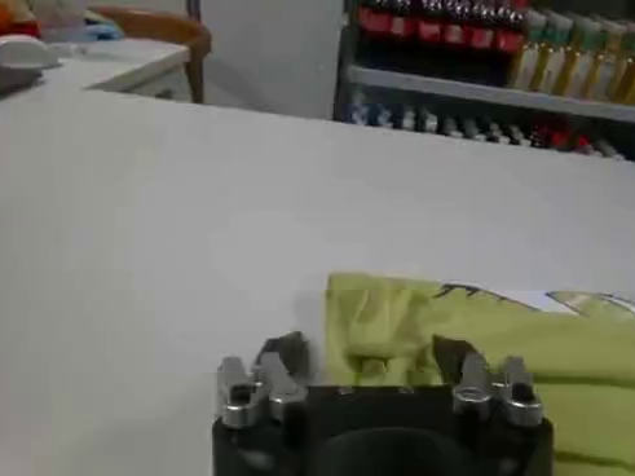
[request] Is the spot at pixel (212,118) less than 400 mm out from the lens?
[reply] No.
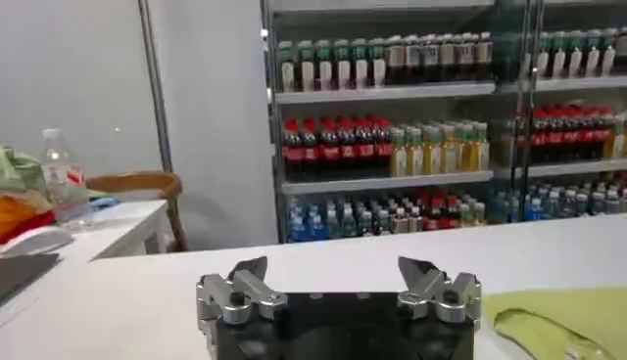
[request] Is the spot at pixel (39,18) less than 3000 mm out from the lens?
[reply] Yes.
